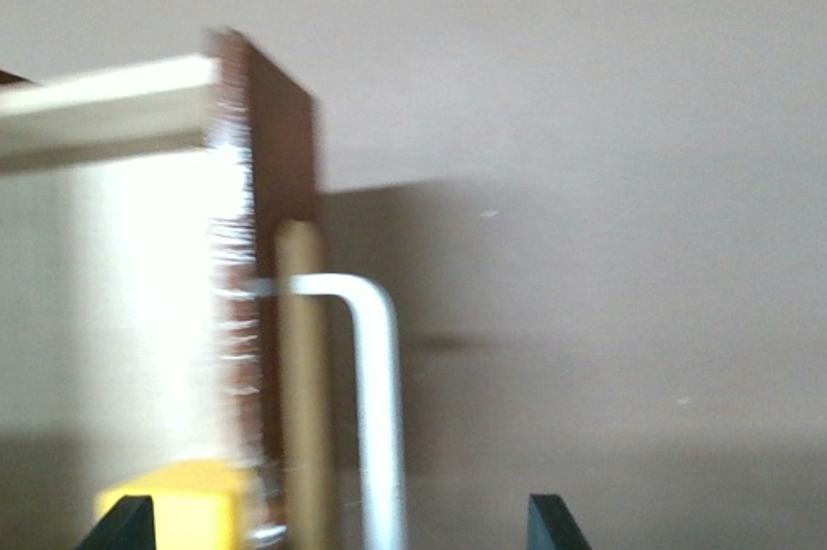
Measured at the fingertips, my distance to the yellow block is 7.2 cm.
